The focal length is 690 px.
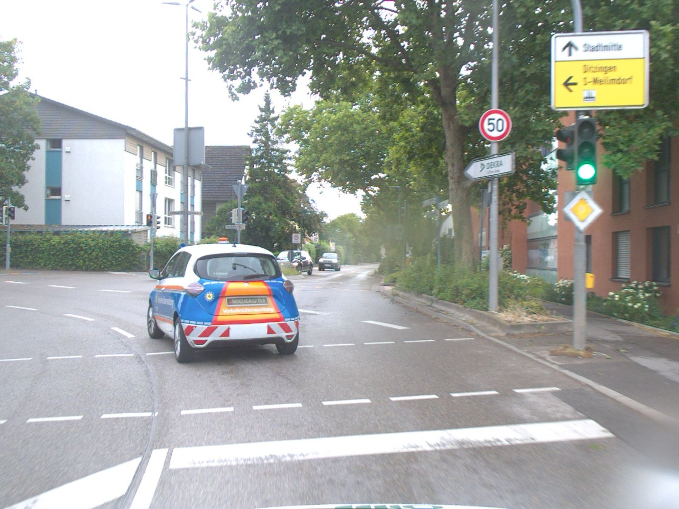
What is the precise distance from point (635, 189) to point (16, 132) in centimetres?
3208

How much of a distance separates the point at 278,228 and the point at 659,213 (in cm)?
4580

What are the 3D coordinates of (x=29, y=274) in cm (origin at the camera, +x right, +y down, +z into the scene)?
(-1335, 82, 2982)

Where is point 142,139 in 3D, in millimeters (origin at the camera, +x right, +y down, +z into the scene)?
(-12877, -7182, 45117)

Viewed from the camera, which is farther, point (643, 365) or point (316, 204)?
point (316, 204)

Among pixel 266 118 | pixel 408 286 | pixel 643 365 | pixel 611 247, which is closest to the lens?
pixel 643 365

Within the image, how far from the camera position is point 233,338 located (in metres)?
8.70

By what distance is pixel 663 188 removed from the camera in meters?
19.5

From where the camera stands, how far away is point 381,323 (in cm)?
1336

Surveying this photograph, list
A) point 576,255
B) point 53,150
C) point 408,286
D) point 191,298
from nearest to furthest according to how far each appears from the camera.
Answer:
point 191,298
point 408,286
point 576,255
point 53,150

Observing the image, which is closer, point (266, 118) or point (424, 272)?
point (424, 272)

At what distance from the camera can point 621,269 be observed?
74.0 ft

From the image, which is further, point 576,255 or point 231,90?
point 576,255

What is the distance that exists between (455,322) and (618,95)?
537 centimetres

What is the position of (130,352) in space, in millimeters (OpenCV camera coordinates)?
(-3091, 1388, 10212)

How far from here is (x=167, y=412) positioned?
256 inches

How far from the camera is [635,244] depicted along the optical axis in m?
20.8

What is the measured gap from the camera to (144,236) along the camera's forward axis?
39783 millimetres

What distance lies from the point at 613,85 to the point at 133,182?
38.7 m

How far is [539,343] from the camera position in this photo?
9.90 meters

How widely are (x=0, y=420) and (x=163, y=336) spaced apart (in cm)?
495

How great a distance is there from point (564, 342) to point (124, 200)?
3687cm

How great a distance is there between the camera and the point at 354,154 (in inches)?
1657
